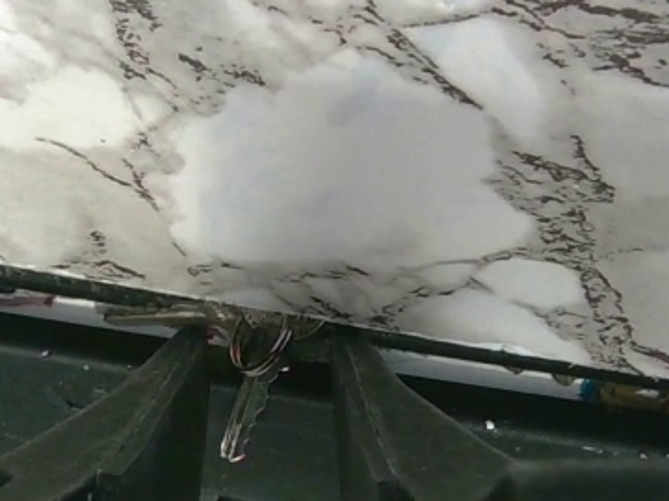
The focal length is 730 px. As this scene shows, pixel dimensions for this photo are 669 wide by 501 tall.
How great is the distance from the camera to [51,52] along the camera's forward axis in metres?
0.106

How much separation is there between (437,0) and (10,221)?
83mm

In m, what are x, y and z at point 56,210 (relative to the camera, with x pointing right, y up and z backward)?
(-0.048, 0.007, -0.124)

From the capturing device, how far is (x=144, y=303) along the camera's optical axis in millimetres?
146

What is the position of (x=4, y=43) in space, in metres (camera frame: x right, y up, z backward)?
(-0.049, 0.031, -0.105)

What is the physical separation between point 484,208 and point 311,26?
3.9 centimetres

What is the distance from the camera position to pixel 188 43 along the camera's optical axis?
0.337 ft

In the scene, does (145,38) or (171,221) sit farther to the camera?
(171,221)

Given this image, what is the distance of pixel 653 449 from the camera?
150mm

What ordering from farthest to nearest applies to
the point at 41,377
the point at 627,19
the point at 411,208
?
the point at 41,377 → the point at 411,208 → the point at 627,19

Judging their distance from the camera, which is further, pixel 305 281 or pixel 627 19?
pixel 305 281

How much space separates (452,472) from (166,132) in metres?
0.067

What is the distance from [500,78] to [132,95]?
0.054 meters

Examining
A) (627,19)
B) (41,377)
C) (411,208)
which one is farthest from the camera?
(41,377)

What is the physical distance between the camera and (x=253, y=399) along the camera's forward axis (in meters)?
0.152

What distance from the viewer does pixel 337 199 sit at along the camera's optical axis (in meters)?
0.117

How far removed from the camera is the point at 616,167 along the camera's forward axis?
0.356ft

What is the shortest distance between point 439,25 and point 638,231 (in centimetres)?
4.6

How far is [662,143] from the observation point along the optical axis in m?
0.105

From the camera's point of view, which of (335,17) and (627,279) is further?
(627,279)

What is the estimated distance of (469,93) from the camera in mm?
104

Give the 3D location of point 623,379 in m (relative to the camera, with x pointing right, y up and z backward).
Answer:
(0.055, -0.025, -0.141)
